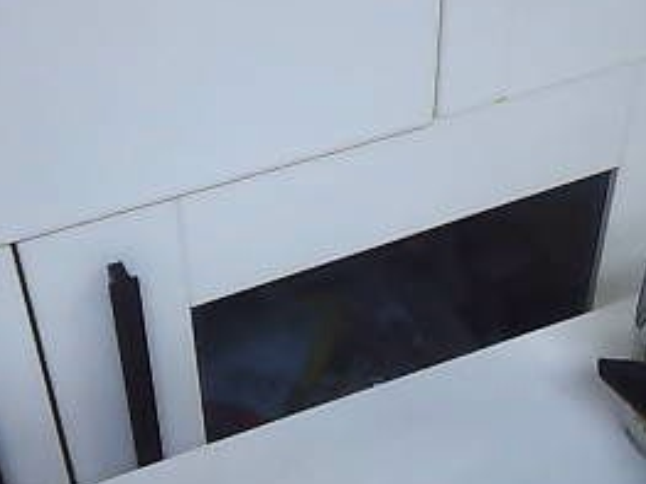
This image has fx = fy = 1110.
Query: What distance separates the drawer located at (47,3) from the camera, in centimeters?
Result: ~41.7cm
Query: Tell me the distance from the viewpoint to point (295,342). Give it in centimeters.
Result: ~59.7cm
Query: Point (502,57) — depth, in centimeters?
Result: ~53.3cm
Query: Report the point-to-point distance between point (607,251) and the drawer located at (47,3). Give it in centimeters.
Result: ~38.4cm
